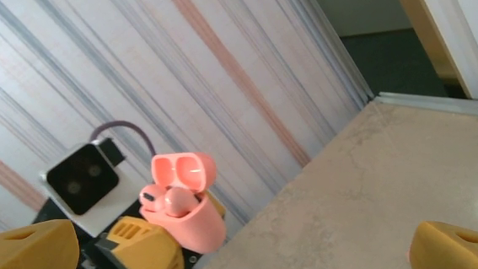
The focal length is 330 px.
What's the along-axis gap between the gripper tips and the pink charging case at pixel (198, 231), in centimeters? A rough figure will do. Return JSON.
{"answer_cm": 6}
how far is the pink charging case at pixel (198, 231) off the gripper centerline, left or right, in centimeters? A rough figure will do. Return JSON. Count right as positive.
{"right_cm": -2}
